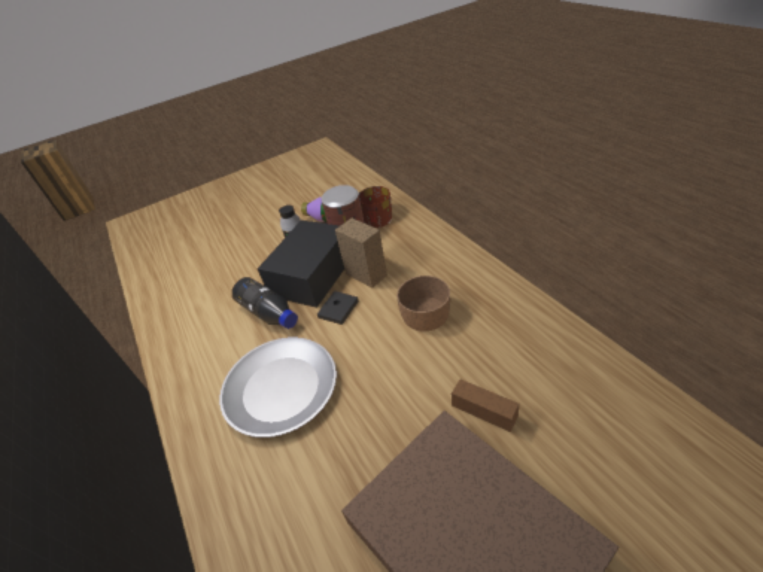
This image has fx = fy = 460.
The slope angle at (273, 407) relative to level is 0°.
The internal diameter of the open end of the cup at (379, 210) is 6.8 cm.
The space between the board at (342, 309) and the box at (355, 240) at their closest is 3.8 cm.
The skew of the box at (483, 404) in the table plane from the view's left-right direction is 33°.
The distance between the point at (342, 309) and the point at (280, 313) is 10.5 cm.
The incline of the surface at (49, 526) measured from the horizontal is 90°.
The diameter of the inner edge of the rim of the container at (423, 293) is 8.3 cm.
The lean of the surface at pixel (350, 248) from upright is 0°.
